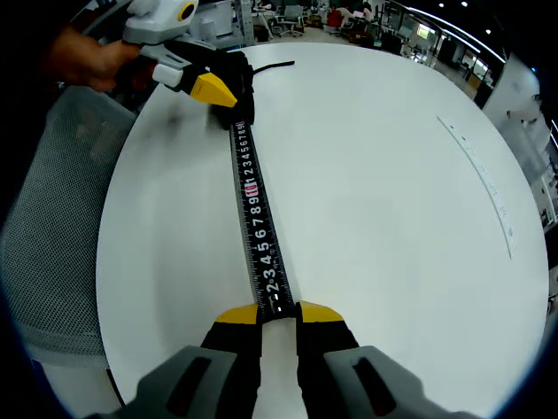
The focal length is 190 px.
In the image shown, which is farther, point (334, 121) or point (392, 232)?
point (334, 121)

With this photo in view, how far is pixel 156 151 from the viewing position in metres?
0.205

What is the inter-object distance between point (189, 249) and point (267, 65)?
38.1cm

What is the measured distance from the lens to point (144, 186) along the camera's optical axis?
0.588ft

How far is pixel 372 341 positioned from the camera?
0.104 m

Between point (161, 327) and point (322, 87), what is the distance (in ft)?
1.221

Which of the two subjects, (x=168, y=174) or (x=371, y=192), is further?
(x=168, y=174)

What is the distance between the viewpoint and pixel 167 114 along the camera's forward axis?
0.809ft

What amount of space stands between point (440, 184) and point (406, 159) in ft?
0.187

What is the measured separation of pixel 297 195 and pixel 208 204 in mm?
81

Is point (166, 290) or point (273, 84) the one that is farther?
point (273, 84)

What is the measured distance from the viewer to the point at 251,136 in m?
0.183

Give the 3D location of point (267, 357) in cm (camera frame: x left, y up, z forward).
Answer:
(0.9, -10.7, 10.5)

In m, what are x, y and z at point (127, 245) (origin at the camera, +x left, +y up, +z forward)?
(0.160, -0.037, 0.147)

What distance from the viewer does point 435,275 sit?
0.396 feet

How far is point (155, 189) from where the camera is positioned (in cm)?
17.6

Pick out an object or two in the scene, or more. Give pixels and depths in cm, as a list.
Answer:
- blade (258, 219): 13.4 cm

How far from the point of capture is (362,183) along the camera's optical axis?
16.6 centimetres
